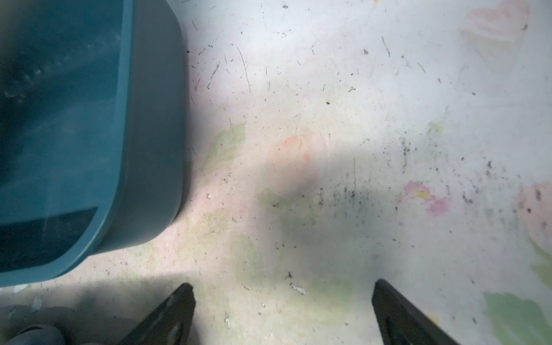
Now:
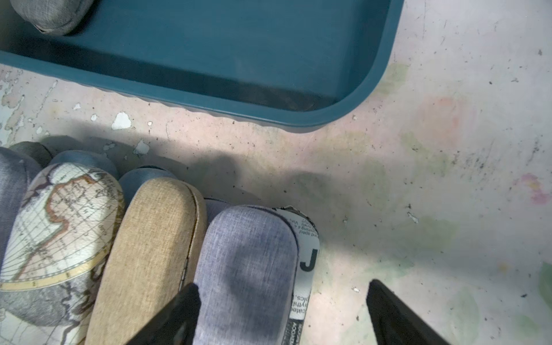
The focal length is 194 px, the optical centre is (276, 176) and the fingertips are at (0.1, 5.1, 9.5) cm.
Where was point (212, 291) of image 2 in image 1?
out of view
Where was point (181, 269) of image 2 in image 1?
out of view
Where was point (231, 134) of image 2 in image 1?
[106, 259]
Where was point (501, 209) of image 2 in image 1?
[396, 239]
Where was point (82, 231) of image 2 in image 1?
out of view
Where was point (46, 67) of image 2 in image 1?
out of view
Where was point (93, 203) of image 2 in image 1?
out of view
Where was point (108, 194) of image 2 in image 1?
out of view
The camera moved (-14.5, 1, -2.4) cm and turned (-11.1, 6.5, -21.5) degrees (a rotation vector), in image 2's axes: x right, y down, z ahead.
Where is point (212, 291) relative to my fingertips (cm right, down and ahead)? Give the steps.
In image 1: out of view, so can't triangulate
Estimated depth ≈ 11.2 cm
Right of the camera ≈ -3.7 cm
Down from the camera ≈ 6.2 cm
Offset = (right, down, depth) − fingertips = (-3.7, 6.2, 11.2) − (0.1, 5.1, 9.5) = (-3.8, 1.1, 1.7) cm
Is that point where the fingertips would close? maybe
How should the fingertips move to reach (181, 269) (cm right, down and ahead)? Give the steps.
In image 1: out of view, so can't triangulate
Estimated depth ≈ 12.1 cm
Right of the camera ≈ -5.9 cm
Down from the camera ≈ 5.4 cm
Offset = (right, down, depth) − fingertips = (-5.9, 5.4, 12.1) − (0.1, 5.1, 9.5) = (-6.0, 0.3, 2.6) cm
Is that point where the fingertips would close? no
